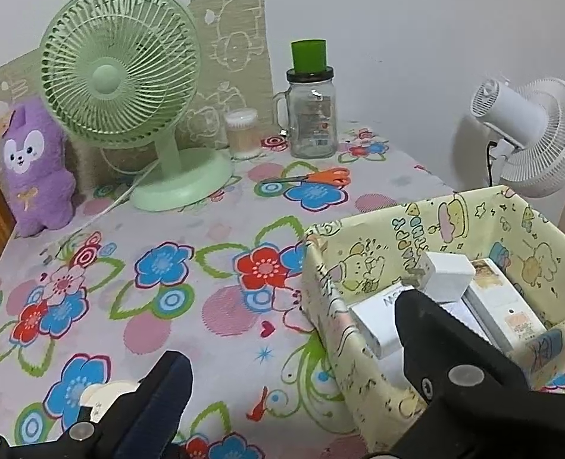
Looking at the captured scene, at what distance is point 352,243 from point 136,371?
0.730 feet

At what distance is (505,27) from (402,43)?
31.4 centimetres

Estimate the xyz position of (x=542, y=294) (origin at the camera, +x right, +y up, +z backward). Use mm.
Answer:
(217, -52, -249)

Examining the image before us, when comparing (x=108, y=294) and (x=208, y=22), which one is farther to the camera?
(x=208, y=22)

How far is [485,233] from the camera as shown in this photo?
306 mm

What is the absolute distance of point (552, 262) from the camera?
234 mm

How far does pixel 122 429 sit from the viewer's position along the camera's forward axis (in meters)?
0.074

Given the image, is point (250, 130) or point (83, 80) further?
point (250, 130)

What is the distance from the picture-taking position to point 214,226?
463 mm

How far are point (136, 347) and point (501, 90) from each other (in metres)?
0.738

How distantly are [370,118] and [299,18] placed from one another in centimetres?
26.1

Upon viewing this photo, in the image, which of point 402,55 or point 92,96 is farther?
point 402,55

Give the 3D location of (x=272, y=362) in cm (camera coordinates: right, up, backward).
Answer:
(-0.9, -11.0, -29.0)

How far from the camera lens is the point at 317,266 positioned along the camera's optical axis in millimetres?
233

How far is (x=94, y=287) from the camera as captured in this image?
0.399 m

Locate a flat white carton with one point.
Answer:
(498, 303)

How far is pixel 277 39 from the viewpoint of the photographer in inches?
23.30

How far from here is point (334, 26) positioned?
602 mm
